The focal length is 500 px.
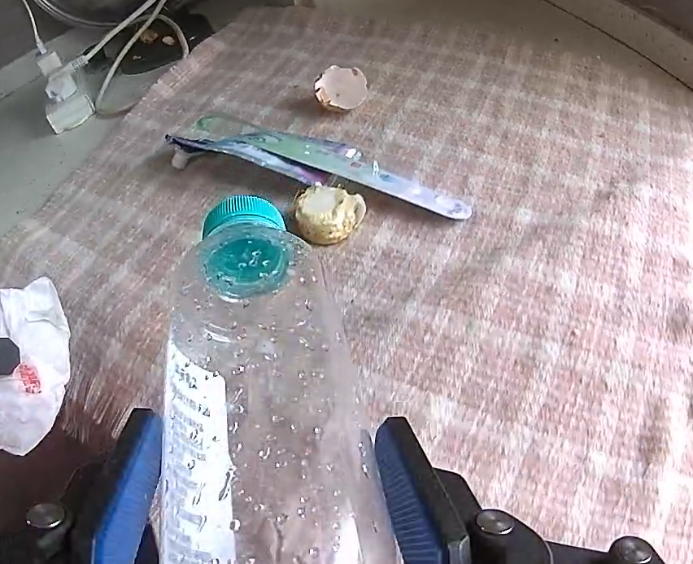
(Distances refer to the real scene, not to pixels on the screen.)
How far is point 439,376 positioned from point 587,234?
0.445 feet

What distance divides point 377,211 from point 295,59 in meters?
0.240

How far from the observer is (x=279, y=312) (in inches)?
5.28

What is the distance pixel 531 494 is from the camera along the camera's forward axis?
19.7 centimetres

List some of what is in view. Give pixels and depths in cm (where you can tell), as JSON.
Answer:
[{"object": "broken eggshell", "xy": [342, 89], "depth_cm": 39.5}, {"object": "teal cap", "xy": [244, 215]}, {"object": "clear plastic bottle", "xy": [260, 459]}, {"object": "flattened silver tube", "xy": [317, 162], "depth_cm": 34.4}]

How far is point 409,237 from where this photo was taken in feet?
1.036

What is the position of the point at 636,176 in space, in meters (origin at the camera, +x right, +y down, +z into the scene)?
(0.215, -0.076, 0.318)

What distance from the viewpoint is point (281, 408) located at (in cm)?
11.2

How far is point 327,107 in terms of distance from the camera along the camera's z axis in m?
0.415

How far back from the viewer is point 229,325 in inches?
5.08

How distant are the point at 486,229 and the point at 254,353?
0.736 feet

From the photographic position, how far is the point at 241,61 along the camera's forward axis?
491 millimetres

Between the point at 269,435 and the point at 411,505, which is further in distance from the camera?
the point at 269,435

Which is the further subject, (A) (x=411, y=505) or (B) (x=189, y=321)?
(B) (x=189, y=321)

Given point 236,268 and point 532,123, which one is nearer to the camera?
point 236,268

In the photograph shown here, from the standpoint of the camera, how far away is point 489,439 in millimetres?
218

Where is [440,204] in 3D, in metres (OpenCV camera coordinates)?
(0.063, -0.051, 0.326)

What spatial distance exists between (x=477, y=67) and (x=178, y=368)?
419 millimetres
